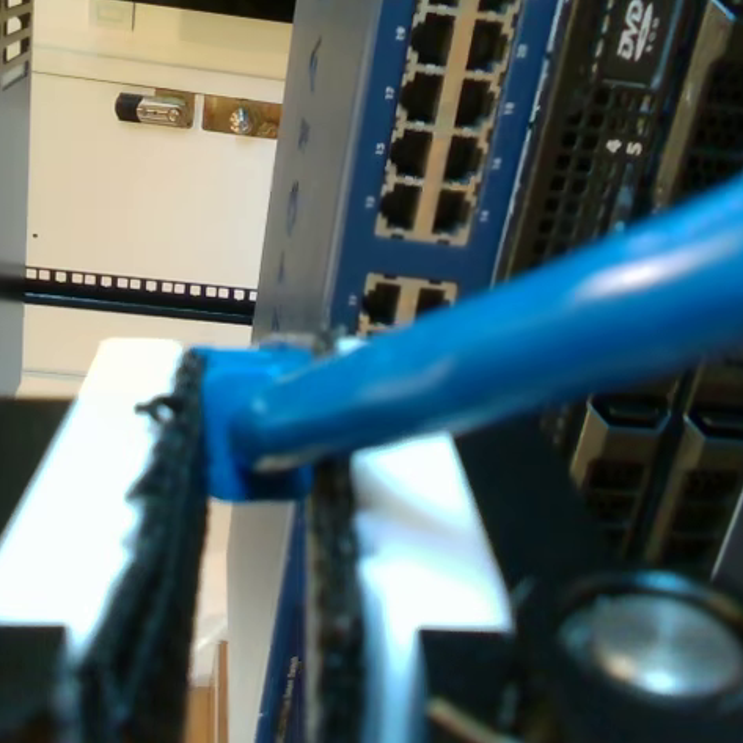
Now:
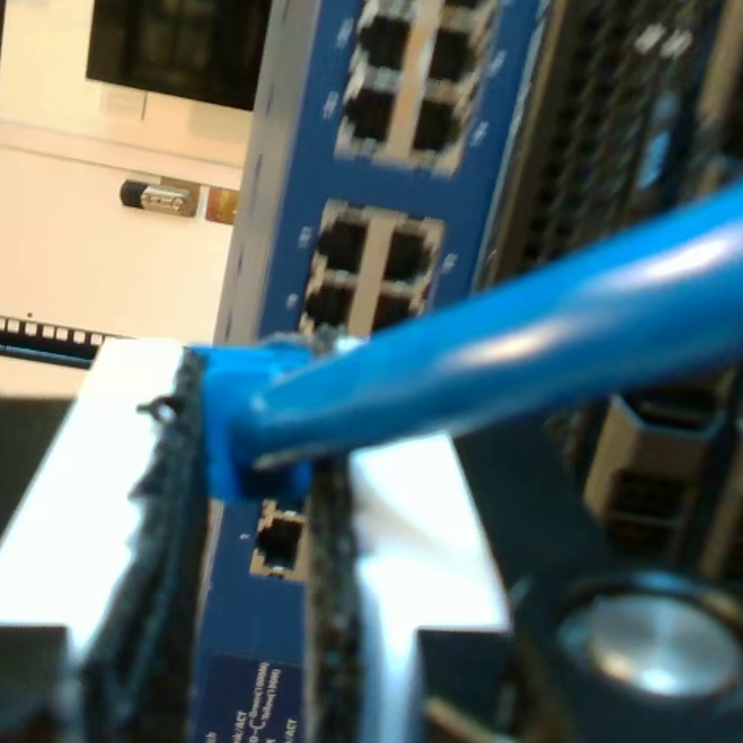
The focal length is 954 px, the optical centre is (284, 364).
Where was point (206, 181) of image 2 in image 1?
[201, 90]
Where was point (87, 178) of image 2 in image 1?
[80, 94]
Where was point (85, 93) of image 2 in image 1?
[73, 6]
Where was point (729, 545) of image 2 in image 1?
[677, 507]
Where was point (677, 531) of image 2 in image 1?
[637, 499]
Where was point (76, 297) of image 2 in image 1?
[78, 216]
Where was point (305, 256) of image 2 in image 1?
[353, 313]
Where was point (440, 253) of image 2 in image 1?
[456, 299]
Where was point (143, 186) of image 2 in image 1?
[138, 98]
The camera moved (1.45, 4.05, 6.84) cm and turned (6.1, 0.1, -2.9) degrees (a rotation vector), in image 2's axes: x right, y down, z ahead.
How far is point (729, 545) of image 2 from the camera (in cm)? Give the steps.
Same point in image 1: (677, 507)
Lens distortion: small
Corrected for the turn = (677, 507) rotated by (-6.1, -0.1, 2.9) degrees = (674, 633)
Disparity in y = 633 - 545 = 88 px
Pixels from centre = 633 - 364 = 269 px
Depth = (focal length * move down - pixels from centre * move ahead) / disparity = (954 * 4.05 - 269 * 6.84) / 88 = (3863.7 - 1839.96) / 88 = 2023.74 / 88 = 23.0 cm
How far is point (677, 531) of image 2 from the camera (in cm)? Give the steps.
Same point in image 1: (637, 499)
Lens distortion: small
Corrected for the turn = (637, 499) rotated by (-6.1, -0.1, 2.9) degrees = (633, 623)
Disparity in y = 623 - 531 = 92 px
Pixels from centre = 623 - 364 = 259 px
Depth = (focal length * move down - pixels from centre * move ahead) / disparity = (954 * 4.05 - 259 * 6.84) / 92 = (3863.7 - 1771.56) / 92 = 2092.14 / 92 = 22.7 cm
